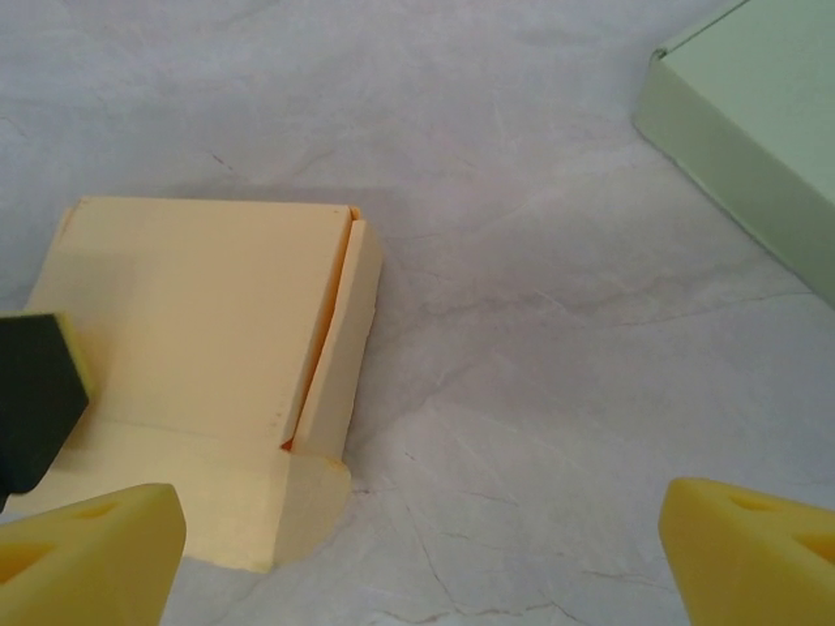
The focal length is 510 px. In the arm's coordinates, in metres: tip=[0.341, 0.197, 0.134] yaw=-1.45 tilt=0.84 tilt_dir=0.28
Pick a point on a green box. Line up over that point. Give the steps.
Green box: pixel (757, 118)
Going straight down, the gripper lands at: (473, 511)
Error right in the picture ~ 0.117 m
Error up in the picture ~ 0.136 m
Picture right, in the arm's axes = (cos(yaw), sin(yaw)) = (cos(-1.45), sin(-1.45)) = (0.121, -0.993)
Picture up, in the arm's axes = (-sin(yaw), cos(yaw)) = (0.993, 0.121)
Move = error right * picture right + error up * picture up = 0.117 * (0.121, -0.993) + 0.136 * (0.993, 0.121) = (0.149, -0.100) m
Goal = tip + move = (0.341, 0.197) + (0.149, -0.100) = (0.490, 0.097) m
Distance to move = sqrt(0.149**2 + (-0.100)**2) = 0.179 m
Lined up to begin with (within 0.02 m)? 0.179 >= 0.02, so no
